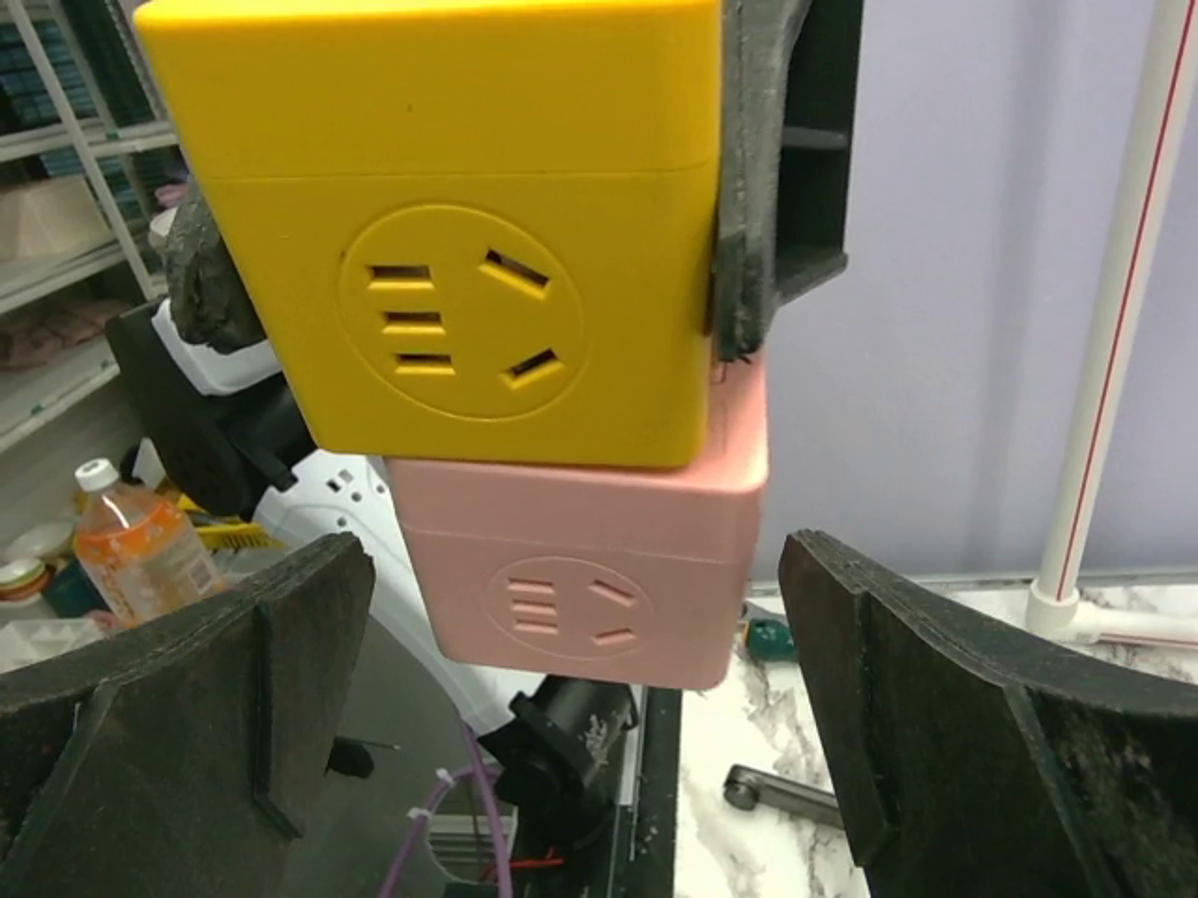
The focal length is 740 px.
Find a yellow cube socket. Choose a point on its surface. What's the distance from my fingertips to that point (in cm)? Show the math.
Where the fingertips would meet: pixel (573, 550), depth: about 14.9 cm
Yellow cube socket: pixel (459, 191), depth: about 7.7 cm
Forward = object depth - fingertip depth = 7.7 - 14.9 = -7.2 cm
Right of the fingertips: about -0.9 cm
Down from the fingertips: about -4.7 cm
Total distance = sqrt(forward^2 + right^2 + down^2) = sqrt((-7.2)^2 + (-0.9)^2 + (-4.7)^2) = 8.6 cm
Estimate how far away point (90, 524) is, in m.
0.691
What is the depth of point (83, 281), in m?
2.324
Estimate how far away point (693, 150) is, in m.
0.073
